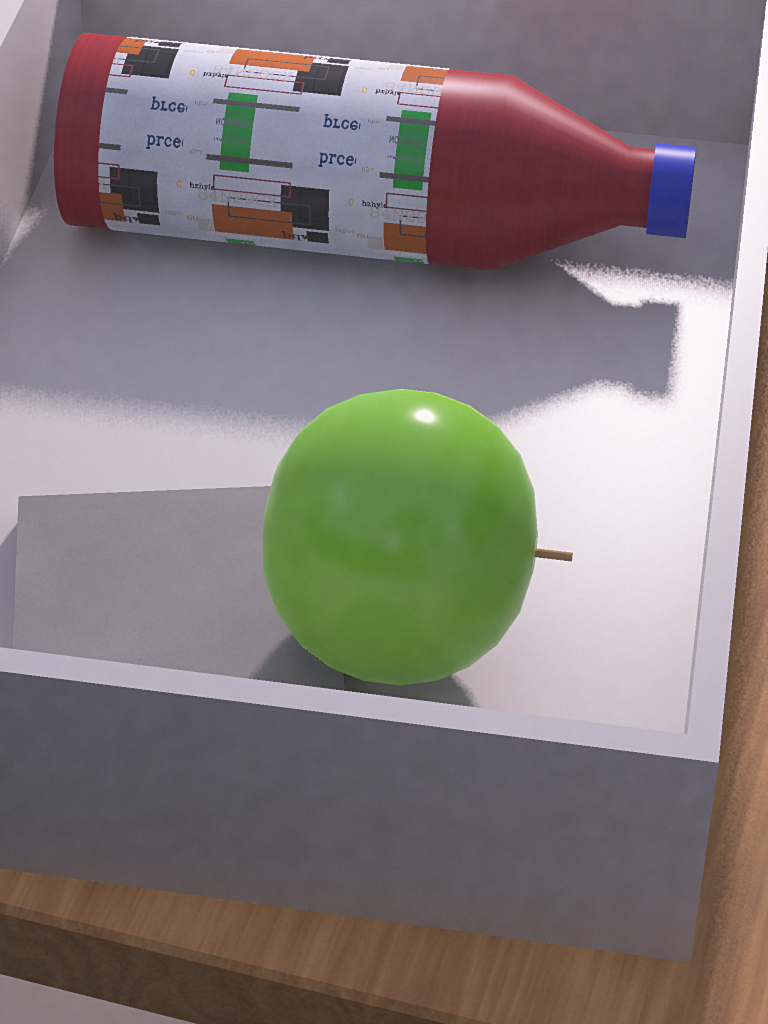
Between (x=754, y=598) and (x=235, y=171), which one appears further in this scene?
(x=235, y=171)

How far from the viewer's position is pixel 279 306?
885 mm

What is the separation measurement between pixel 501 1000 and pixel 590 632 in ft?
0.439

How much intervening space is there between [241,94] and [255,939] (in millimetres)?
303

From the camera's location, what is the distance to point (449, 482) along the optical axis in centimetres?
69.9

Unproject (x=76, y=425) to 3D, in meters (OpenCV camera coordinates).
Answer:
(-0.096, -0.027, 0.838)

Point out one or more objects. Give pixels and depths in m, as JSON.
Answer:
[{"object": "bottle", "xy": [344, 156], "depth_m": 0.861}]

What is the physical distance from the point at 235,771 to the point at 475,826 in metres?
0.061

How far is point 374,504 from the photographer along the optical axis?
0.695 meters

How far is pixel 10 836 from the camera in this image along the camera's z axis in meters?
0.697

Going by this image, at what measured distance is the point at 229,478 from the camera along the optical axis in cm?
82.0

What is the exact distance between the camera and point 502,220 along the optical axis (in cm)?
86.3

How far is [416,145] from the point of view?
85.8cm

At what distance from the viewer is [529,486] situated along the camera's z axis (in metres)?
0.724

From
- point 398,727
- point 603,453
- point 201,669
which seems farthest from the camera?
point 603,453

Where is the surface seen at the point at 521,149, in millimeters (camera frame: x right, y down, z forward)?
(44, -116, 859)

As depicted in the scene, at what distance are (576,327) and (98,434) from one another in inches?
6.40

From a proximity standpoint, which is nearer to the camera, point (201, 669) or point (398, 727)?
point (398, 727)
